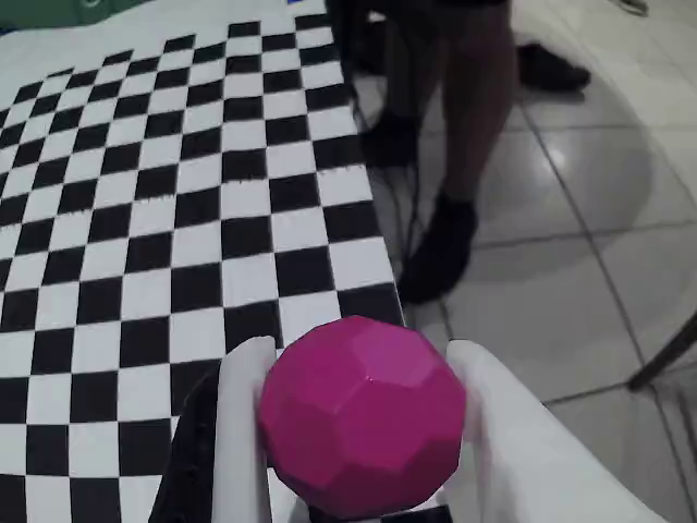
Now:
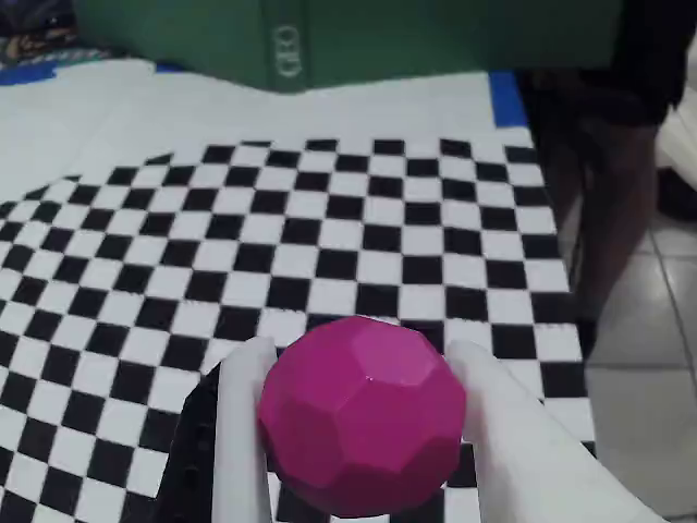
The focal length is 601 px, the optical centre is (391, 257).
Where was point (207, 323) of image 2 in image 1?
[13, 244]
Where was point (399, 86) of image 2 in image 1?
out of view
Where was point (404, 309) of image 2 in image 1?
[183, 187]
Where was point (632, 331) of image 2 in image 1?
[517, 207]
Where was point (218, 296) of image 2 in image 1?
[22, 217]
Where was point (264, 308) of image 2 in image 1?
[56, 216]
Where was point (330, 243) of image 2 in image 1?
[117, 142]
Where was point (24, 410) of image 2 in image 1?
out of view
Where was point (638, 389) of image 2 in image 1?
[534, 264]
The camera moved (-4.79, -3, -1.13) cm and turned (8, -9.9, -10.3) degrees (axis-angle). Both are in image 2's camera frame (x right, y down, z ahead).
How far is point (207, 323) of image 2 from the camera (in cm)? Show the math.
Same point in image 1: (13, 244)
Lens distortion: too large to triangulate
Depth by eye ≈ 25.5 cm
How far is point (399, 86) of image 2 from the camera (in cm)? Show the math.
Same point in image 1: out of view, so can't triangulate
Depth by eye ≈ 41.1 cm
